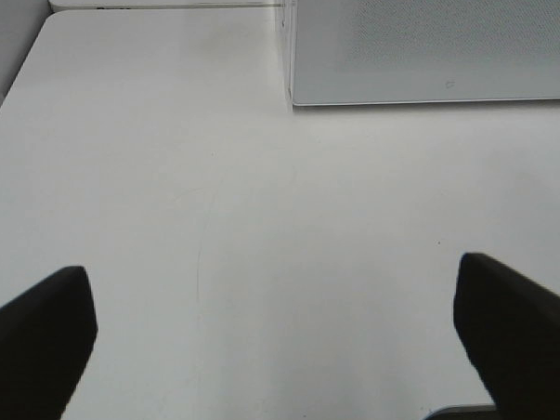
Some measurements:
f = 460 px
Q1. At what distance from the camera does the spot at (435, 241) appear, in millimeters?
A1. 427

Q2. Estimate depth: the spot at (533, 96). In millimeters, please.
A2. 533

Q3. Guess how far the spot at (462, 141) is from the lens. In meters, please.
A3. 0.508

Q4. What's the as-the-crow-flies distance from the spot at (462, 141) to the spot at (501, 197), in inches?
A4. 3.2

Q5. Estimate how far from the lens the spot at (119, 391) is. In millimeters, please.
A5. 342

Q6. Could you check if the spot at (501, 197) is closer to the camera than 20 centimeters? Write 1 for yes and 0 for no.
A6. 0

